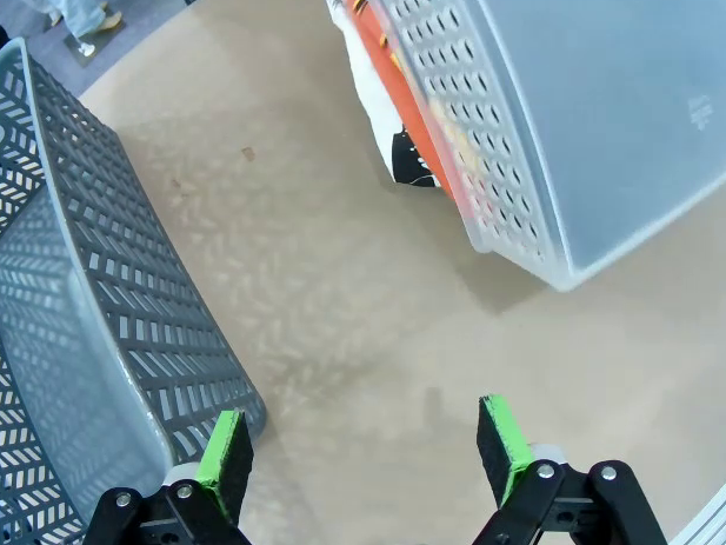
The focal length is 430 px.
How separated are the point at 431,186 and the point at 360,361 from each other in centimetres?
11.5

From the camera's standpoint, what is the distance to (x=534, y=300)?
0.24 meters

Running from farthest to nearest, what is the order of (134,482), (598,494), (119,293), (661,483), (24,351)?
(24,351) > (134,482) > (661,483) > (119,293) > (598,494)

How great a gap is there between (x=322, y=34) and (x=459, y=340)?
244mm

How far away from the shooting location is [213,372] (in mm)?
210

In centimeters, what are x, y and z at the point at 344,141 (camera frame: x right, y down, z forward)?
(-1.2, -8.7, 27.3)

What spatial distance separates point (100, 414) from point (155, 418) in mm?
185

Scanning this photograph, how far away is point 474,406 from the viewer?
0.771 ft

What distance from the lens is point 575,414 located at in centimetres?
22.6

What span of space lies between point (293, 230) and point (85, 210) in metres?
0.13

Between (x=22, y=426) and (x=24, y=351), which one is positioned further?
(x=24, y=351)

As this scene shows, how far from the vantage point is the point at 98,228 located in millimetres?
179

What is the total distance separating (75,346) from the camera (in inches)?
10.64

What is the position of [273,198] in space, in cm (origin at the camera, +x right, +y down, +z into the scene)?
(-5.9, -4.9, 27.2)

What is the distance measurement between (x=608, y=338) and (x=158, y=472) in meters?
0.31

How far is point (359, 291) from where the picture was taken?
25.5 centimetres

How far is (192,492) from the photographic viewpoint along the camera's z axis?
8.7 centimetres

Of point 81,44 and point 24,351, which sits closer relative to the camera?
point 24,351

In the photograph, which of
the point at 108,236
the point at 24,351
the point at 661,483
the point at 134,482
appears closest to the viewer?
the point at 108,236

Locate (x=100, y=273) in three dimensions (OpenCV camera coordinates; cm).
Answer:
(-11.2, 0.0, 15.8)

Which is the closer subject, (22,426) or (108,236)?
(108,236)

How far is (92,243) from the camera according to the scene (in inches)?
6.48

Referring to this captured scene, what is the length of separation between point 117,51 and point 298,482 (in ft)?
6.29
